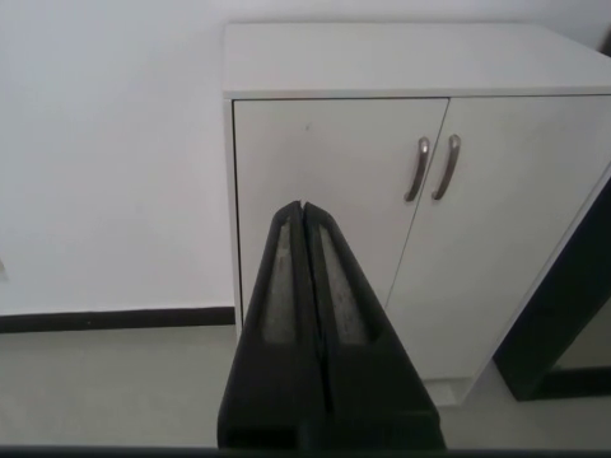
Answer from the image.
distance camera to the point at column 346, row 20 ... 672 mm.
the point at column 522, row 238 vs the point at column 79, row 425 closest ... The point at column 522, row 238.
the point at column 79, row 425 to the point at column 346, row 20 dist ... 983 mm.
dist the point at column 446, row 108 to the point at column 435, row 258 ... 248 mm.
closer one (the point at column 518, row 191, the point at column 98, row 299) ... The point at column 518, row 191.
